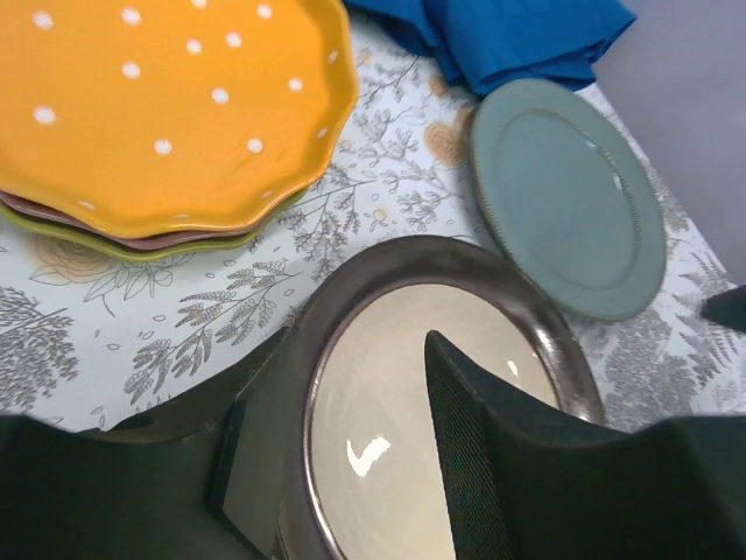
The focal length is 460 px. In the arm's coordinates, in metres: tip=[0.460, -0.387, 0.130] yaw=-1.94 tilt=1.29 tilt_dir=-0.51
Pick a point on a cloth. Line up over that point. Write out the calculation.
Cloth: pixel (487, 43)
Going straight down, the gripper lands at: (265, 387)
Offset right in the picture ~ 0.135 m
Offset up in the picture ~ 0.264 m
Picture right, in the arm's axes = (cos(yaw), sin(yaw)) = (cos(-1.94), sin(-1.94)) = (-0.361, -0.933)
Picture up, in the arm's axes = (-sin(yaw), cos(yaw)) = (0.933, -0.361)
Move = offset right * picture right + offset up * picture up = 0.135 * (-0.361, -0.933) + 0.264 * (0.933, -0.361) = (0.198, -0.221) m
Target = tip + move = (0.460, -0.387) + (0.198, -0.221) = (0.658, -0.608) m
Distance to move = sqrt(0.198**2 + (-0.221)**2) = 0.297 m
Lined up before moving (within 0.02 m)? 0.297 >= 0.02, so no
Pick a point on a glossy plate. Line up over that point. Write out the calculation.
Glossy plate: pixel (568, 201)
Going straight down, the gripper lands at: (265, 387)
Offset right in the picture ~ 0.241 m
Offset up in the picture ~ 0.173 m
Picture right, in the arm's axes = (cos(yaw), sin(yaw)) = (cos(-1.94), sin(-1.94)) = (-0.361, -0.933)
Picture up, in the arm's axes = (-sin(yaw), cos(yaw)) = (0.933, -0.361)
Move = offset right * picture right + offset up * picture up = 0.241 * (-0.361, -0.933) + 0.173 * (0.933, -0.361) = (0.074, -0.287) m
Target = tip + move = (0.460, -0.387) + (0.074, -0.287) = (0.534, -0.674) m
Distance to move = sqrt(0.074**2 + (-0.287)**2) = 0.296 m
Lined up before moving (within 0.02 m)? 0.296 >= 0.02, so no
